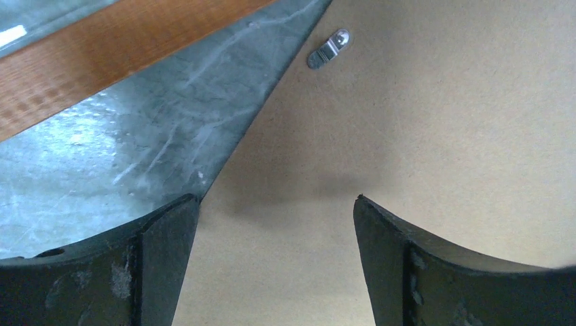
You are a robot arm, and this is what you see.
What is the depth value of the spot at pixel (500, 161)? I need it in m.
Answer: about 0.200 m
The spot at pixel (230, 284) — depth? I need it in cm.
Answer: about 17.8 cm
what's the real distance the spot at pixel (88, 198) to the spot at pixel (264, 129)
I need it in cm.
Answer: about 8.8 cm
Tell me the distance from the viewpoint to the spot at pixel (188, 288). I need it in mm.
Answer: about 172 mm
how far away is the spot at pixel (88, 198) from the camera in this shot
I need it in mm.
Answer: about 135 mm
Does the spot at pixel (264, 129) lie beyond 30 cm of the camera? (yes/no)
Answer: no
